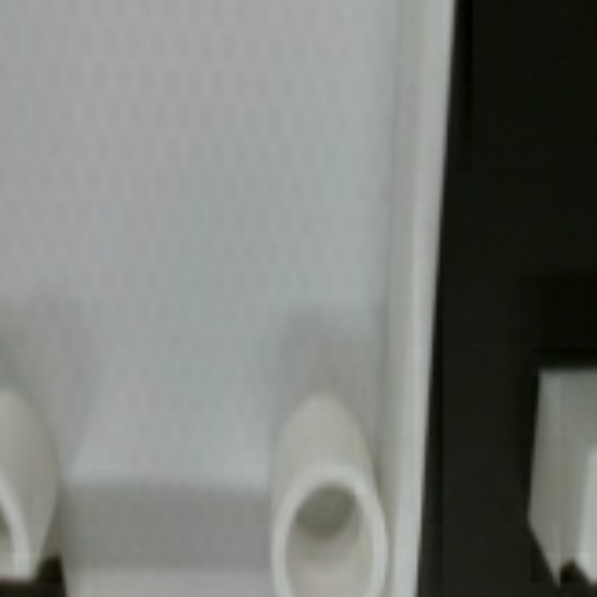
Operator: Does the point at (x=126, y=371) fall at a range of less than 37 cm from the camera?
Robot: yes
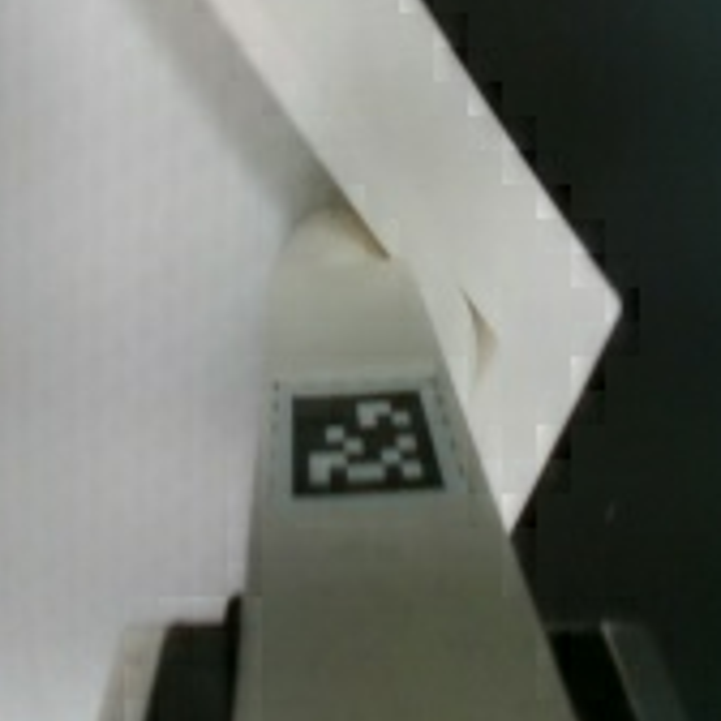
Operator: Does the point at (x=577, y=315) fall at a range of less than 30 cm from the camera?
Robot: yes
